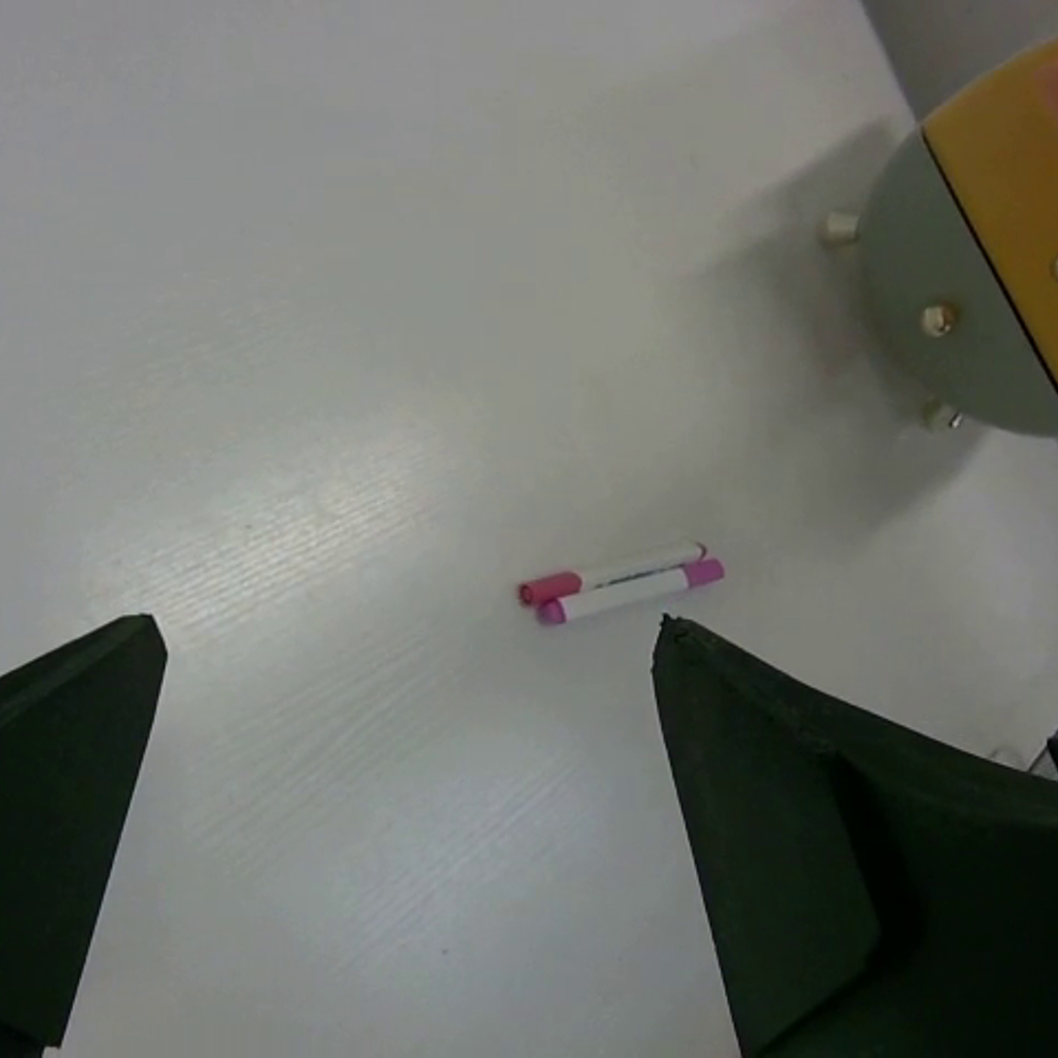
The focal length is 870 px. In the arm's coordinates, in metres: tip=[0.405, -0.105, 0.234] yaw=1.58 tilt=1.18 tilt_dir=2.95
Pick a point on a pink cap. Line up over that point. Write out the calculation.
Pink cap: at (554, 585)
Where the gripper would land: (177, 712)
Gap right in the image ~ 0.180 m
Gap up in the image ~ 0.065 m
Image right, in the arm's axes = (cos(yaw), sin(yaw)) = (cos(1.58), sin(1.58)) = (-0.009, 1.000)
Image up, in the arm's axes = (-sin(yaw), cos(yaw)) = (-1.000, -0.009)
Move = gap right * image right + gap up * image up = 0.180 * (-0.009, 1.000) + 0.065 * (-1.000, -0.009) = (-0.067, 0.179) m
Target = tip + move = (0.405, -0.105) + (-0.067, 0.179) = (0.338, 0.074) m
Distance to move = sqrt((-0.067)**2 + 0.179**2) = 0.191 m
Lined up before moving (within 0.02 m)? 0.191 >= 0.02, so no
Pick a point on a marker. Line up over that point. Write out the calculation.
Marker: at (697, 574)
Where the gripper would land: (177, 712)
Gap right in the image ~ 0.276 m
Gap up in the image ~ 0.079 m
Image right, in the arm's axes = (cos(yaw), sin(yaw)) = (cos(1.58), sin(1.58)) = (-0.009, 1.000)
Image up, in the arm's axes = (-sin(yaw), cos(yaw)) = (-1.000, -0.009)
Move = gap right * image right + gap up * image up = 0.276 * (-0.009, 1.000) + 0.079 * (-1.000, -0.009) = (-0.081, 0.275) m
Target = tip + move = (0.405, -0.105) + (-0.081, 0.275) = (0.324, 0.170) m
Distance to move = sqrt((-0.081)**2 + 0.275**2) = 0.287 m
Lined up before moving (within 0.02 m)? 0.287 >= 0.02, so no
